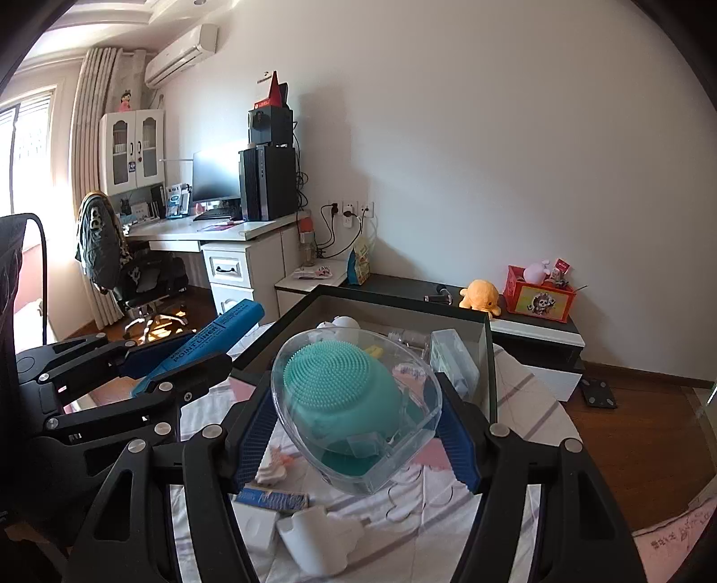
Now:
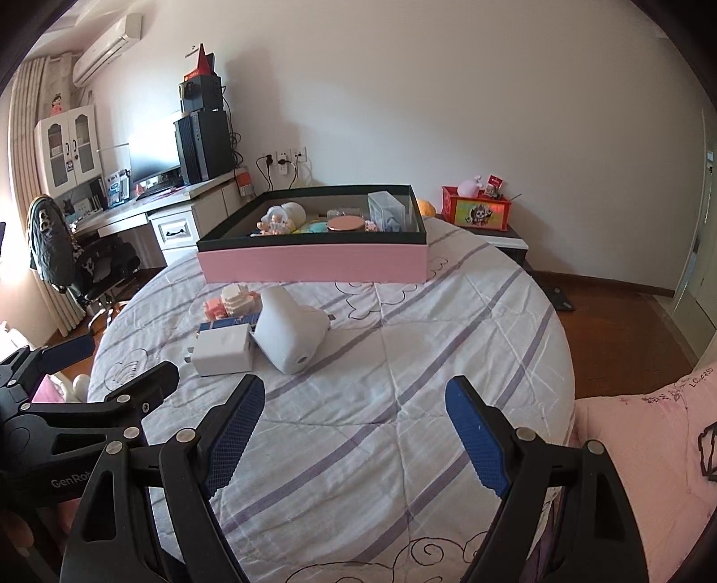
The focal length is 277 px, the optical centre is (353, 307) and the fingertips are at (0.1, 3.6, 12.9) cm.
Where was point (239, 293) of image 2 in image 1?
[271, 464]
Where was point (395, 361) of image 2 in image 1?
[419, 579]
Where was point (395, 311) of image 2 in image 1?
[436, 518]
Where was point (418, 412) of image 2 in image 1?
out of view
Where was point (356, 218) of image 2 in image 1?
[420, 368]
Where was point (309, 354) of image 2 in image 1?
[335, 569]
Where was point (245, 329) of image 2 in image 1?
[272, 521]
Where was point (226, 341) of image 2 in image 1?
[250, 527]
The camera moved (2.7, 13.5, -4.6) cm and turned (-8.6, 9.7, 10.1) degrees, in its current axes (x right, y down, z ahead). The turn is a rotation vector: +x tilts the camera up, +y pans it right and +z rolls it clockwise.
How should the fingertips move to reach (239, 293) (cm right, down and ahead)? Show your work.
Same point in image 1: (271, 464)
Lens distortion: too large to triangulate
Estimated depth ≈ 25.9 cm
Right of the camera ≈ -11.3 cm
Down from the camera ≈ -1.3 cm
From the fingertips = (right, down, depth) - fingertips = (-11.3, -1.3, 25.9) - (0.1, 3.6, 12.9) = (-11.4, -4.9, 13.0) cm
Is that point where the fingertips would close? no
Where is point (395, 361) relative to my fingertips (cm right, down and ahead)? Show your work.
Same point in image 1: (419, 579)
Lens distortion: too large to triangulate
Estimated depth ≈ 21.1 cm
Right of the camera = (x - centre x) × depth / focal length = (395 - 353) × 21.1 / 277 = 3.2 cm
Down from the camera = (y - centre y) × depth / focal length = (361 - 307) × 21.1 / 277 = 4.1 cm
From the fingertips = (right, down, depth) - fingertips = (3.2, 4.1, 21.1) - (0.1, 3.6, 12.9) = (3.1, 0.5, 8.2) cm
Is that point where the fingertips would close? no
